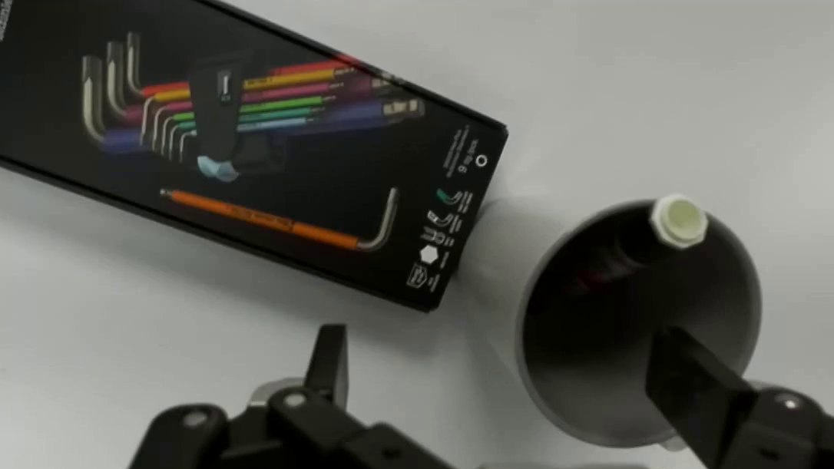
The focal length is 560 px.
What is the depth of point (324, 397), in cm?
12.2
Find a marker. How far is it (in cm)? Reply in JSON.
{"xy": [670, 223], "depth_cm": 16.0}
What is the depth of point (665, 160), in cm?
30.5
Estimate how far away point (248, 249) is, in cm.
25.3
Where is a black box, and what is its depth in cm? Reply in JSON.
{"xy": [263, 153], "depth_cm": 24.4}
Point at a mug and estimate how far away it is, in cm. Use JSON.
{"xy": [508, 253], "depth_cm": 20.5}
